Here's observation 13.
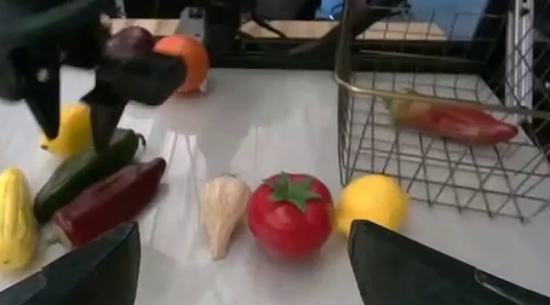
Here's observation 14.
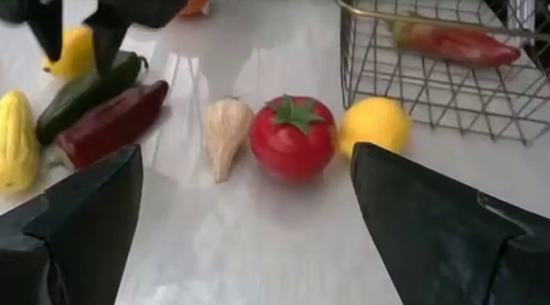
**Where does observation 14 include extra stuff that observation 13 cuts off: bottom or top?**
bottom

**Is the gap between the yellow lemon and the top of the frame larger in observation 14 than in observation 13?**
no

